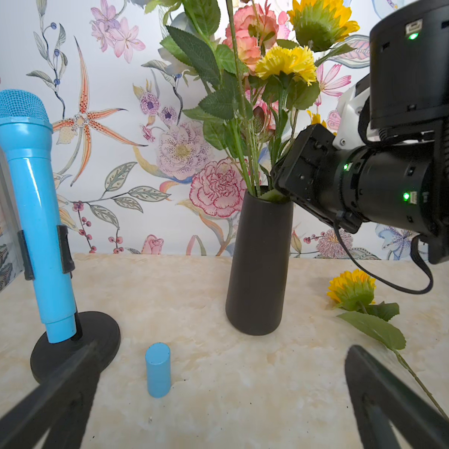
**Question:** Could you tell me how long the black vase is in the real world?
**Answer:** Roughly 22 cm

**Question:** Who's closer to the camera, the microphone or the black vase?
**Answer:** The microphone

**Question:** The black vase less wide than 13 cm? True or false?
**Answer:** True

